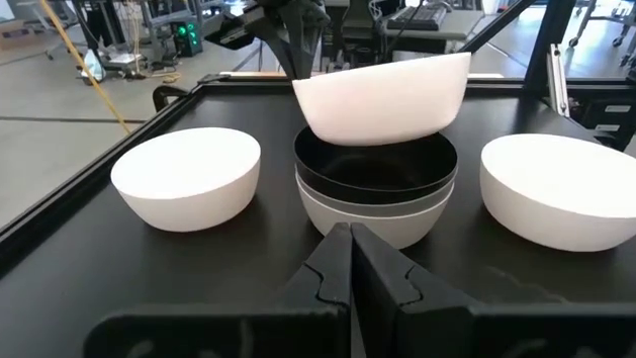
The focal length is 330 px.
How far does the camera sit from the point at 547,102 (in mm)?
642

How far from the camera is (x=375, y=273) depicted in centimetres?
7.2

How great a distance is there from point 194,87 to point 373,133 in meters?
0.587

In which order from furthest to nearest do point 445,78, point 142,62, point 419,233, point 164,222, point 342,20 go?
point 142,62, point 342,20, point 164,222, point 419,233, point 445,78

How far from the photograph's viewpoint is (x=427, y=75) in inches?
9.07

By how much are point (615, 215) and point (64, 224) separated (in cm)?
55.0

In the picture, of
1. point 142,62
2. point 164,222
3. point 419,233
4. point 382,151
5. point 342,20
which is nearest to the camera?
point 419,233

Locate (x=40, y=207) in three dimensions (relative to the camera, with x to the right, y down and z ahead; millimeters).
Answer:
(-321, 34, 377)

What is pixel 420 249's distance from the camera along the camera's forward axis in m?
0.325

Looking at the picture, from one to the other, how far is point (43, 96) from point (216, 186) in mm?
4177

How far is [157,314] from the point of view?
0.110 feet

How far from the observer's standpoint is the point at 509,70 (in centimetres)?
310.0

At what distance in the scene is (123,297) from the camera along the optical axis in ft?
0.939

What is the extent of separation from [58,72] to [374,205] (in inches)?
208.44

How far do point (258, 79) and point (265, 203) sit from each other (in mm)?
464

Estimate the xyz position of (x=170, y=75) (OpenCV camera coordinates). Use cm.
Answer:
(-175.2, -123.0, 389.4)

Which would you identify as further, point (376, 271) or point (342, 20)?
point (342, 20)

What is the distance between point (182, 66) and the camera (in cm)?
422.4

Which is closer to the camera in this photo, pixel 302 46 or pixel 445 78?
pixel 445 78

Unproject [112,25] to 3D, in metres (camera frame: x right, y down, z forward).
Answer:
(-2.531, -1.889, 4.038)

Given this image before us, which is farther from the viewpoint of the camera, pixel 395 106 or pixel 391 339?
pixel 395 106

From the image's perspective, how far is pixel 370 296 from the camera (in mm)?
78

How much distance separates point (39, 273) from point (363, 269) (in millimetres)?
368
